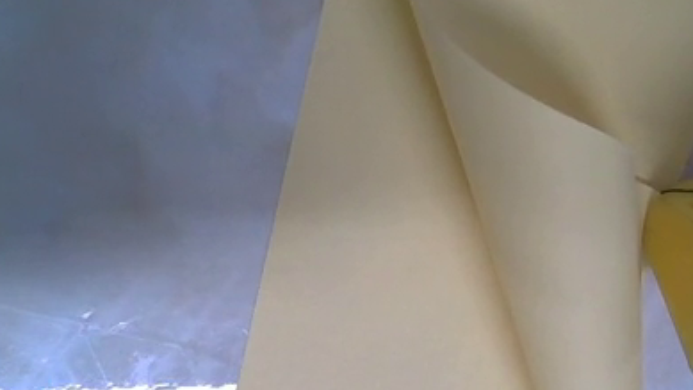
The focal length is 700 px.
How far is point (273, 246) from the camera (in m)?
0.135
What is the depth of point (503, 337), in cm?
16.3
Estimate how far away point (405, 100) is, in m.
0.135
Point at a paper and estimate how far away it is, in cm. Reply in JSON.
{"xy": [444, 346], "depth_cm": 15.7}
